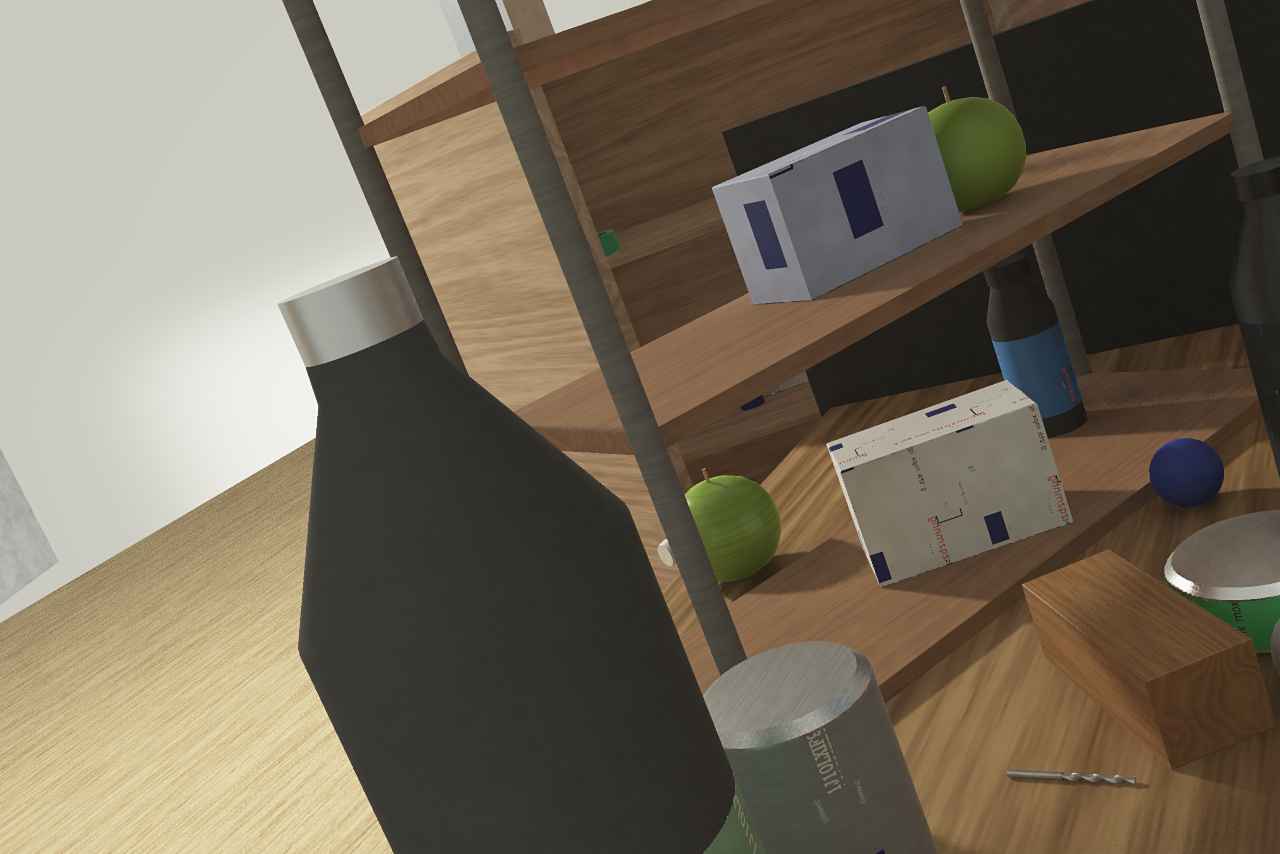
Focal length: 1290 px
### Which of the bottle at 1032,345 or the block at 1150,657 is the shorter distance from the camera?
The block.

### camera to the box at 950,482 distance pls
748 millimetres.

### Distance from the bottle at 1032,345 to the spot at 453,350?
406 millimetres.

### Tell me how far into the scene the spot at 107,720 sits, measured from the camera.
3213 millimetres.

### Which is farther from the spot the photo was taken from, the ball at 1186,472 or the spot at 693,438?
The spot at 693,438.

